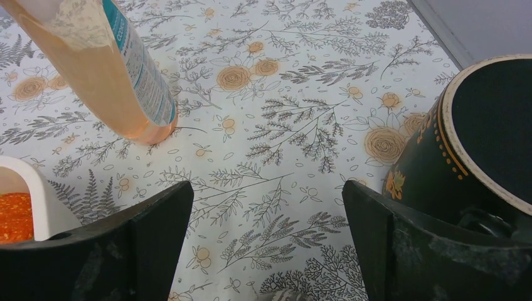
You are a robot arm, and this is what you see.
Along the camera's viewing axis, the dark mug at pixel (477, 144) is 0.15 metres out.
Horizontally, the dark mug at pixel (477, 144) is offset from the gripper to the right.
